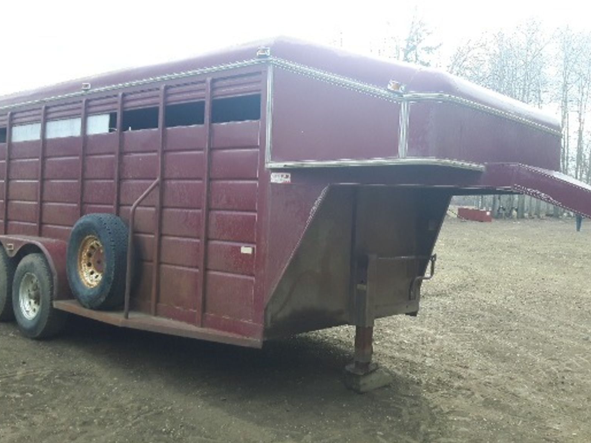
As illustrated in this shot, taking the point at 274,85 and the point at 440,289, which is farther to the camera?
the point at 440,289

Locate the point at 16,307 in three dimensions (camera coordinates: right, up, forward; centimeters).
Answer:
(-286, -88, 636)

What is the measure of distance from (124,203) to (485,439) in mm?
3548

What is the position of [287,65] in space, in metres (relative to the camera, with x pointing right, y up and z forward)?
(-0.05, 1.11, 4.32)

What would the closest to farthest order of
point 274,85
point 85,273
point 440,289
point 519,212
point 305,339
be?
point 274,85, point 85,273, point 305,339, point 440,289, point 519,212

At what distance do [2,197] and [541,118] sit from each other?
19.5 feet

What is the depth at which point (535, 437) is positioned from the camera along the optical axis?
14.1 ft

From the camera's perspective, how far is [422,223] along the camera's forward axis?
544cm

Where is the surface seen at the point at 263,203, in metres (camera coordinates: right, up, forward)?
(-0.23, 0.13, 4.35)

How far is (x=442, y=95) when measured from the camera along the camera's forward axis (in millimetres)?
3961

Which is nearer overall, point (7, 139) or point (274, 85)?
point (274, 85)

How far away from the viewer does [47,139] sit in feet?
21.4

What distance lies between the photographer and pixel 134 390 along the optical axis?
15.9 ft

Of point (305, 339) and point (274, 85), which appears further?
point (305, 339)

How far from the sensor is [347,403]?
4.77 m

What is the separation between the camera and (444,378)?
5.55 meters

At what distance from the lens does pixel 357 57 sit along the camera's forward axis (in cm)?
432

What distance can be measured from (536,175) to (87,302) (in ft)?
12.4

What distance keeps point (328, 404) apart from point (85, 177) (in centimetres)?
319

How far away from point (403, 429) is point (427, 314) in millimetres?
4007

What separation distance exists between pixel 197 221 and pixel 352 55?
1.74 m

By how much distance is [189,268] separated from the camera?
4.87 m

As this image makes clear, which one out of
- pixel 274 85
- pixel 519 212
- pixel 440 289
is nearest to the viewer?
pixel 274 85
